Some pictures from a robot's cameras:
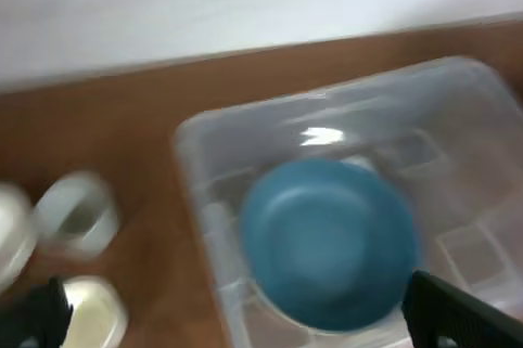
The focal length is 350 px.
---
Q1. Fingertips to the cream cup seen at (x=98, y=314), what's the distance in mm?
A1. 382 mm

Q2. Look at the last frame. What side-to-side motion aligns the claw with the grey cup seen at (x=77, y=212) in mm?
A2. left 198 mm

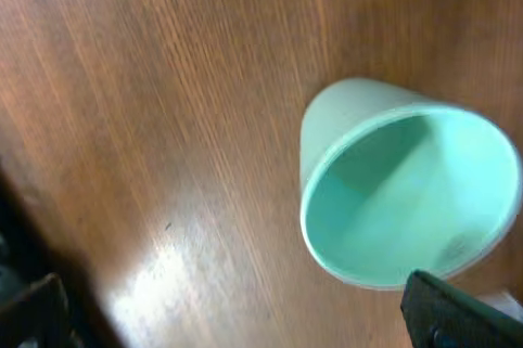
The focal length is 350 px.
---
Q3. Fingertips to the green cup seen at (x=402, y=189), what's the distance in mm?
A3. 120 mm

